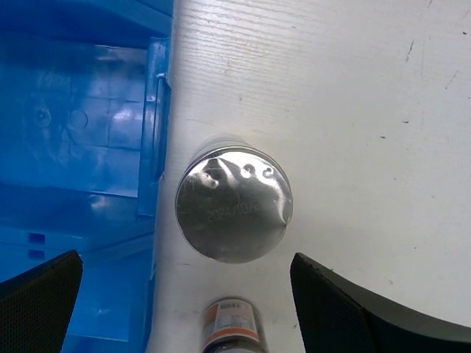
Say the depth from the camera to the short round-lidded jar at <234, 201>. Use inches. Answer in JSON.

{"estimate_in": 6.6}

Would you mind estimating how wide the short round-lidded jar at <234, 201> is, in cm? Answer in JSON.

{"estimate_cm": 5.6}

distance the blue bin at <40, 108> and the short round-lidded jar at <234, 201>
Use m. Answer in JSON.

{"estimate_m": 0.222}

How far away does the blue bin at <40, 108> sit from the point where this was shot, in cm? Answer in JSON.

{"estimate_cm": 30.1}

